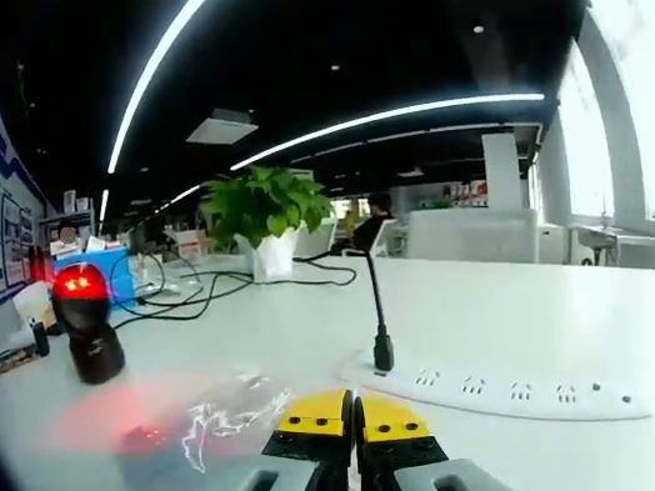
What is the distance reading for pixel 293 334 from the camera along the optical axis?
33.0cm

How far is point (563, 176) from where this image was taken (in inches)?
105.05

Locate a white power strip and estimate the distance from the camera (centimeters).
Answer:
[500, 389], 15.6 centimeters

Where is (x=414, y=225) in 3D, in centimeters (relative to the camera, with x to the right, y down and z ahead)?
(31.0, -7.5, 91.6)

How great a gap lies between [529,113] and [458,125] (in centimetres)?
134.6

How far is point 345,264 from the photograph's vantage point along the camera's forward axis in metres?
0.792

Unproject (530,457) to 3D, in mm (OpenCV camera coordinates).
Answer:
(114, 125, 81)

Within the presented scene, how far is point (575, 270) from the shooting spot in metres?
0.423

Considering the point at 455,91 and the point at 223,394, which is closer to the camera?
the point at 223,394

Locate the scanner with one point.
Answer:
(84, 326)

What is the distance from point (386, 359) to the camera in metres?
0.216

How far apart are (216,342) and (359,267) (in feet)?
1.562

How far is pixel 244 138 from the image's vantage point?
4.317 m

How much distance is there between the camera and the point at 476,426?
0.414 ft

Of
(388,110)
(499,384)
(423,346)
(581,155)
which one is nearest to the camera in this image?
(499,384)

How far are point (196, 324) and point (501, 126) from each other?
526.7 centimetres

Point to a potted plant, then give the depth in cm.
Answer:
[266,214], 64.5 cm

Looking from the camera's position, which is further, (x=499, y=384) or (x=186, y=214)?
(x=186, y=214)

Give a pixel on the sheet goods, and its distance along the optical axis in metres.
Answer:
[219,414], 0.172 metres

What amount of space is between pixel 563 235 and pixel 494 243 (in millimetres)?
1854

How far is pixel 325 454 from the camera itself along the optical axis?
5.9 cm
